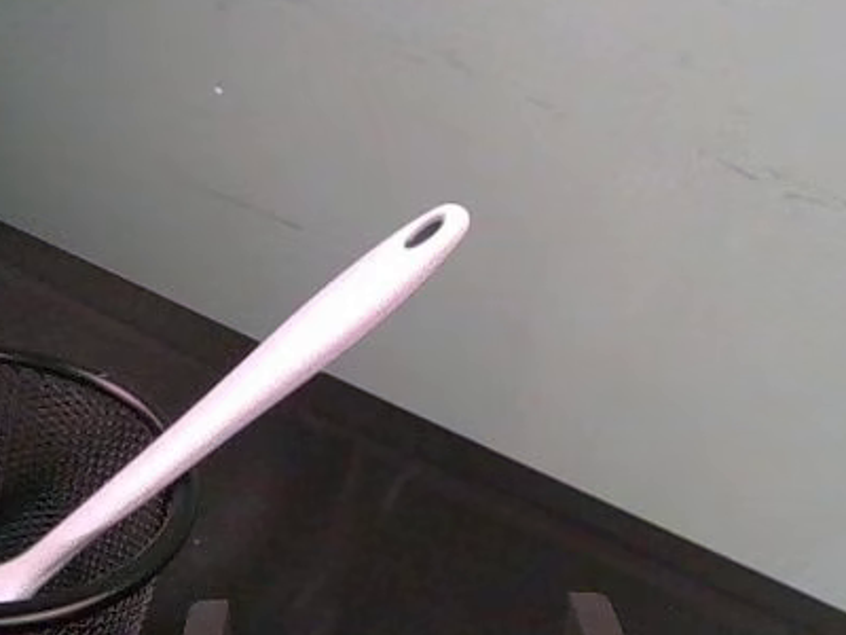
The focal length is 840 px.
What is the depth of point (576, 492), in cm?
42.5
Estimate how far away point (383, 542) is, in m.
0.350
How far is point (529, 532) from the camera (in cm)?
38.6
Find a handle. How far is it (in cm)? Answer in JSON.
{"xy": [392, 271], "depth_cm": 18.5}
